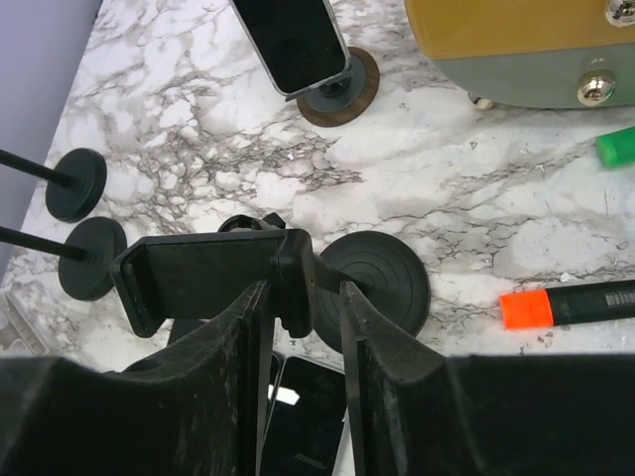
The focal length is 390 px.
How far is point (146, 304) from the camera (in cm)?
15.1
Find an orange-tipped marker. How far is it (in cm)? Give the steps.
Location: (602, 301)
Opposite edges: (566, 286), (570, 324)
Span in the image = sqrt((570 - 566)^2 + (324 - 286)^2) = 38 px
Physical span ≈ 2.6 cm
Distance from the camera = focal length * physical span / span in the image = 390 * 2.6 / 38 = 26.7 cm
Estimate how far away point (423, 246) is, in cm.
34.1
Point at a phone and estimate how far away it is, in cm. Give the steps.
Location: (296, 39)
Opposite edges: (256, 50), (333, 20)
Span in the image = sqrt((333 - 256)^2 + (50 - 20)^2) = 83 px
Physical span ≈ 7.2 cm
Distance from the camera = focal length * physical span / span in the image = 390 * 7.2 / 83 = 33.8 cm
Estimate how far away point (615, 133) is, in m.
0.29
